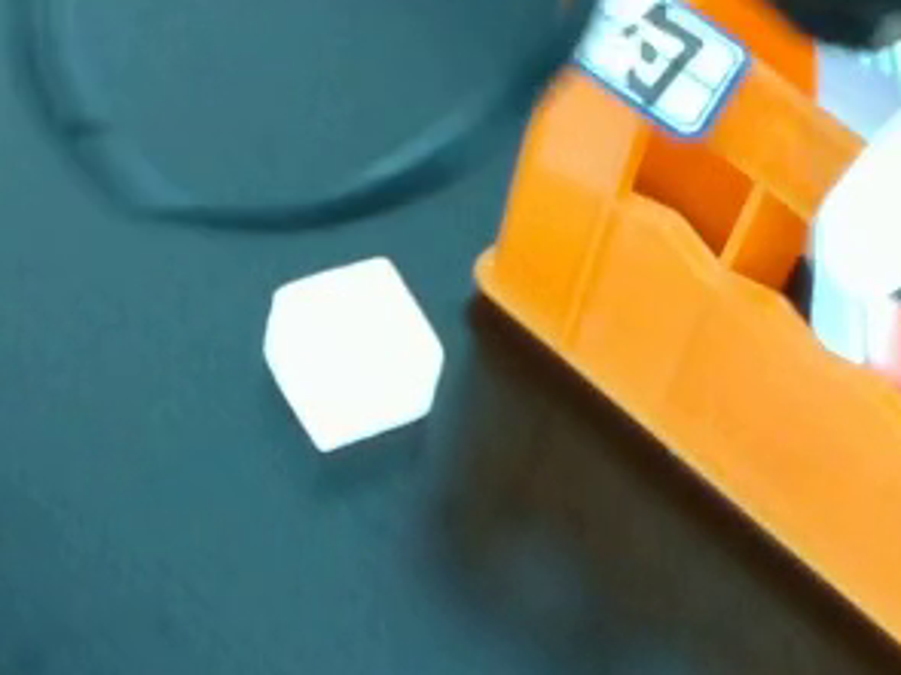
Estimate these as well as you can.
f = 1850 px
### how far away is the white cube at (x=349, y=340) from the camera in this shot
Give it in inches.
18.6 inches.

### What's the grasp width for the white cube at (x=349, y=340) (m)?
0.040 metres.

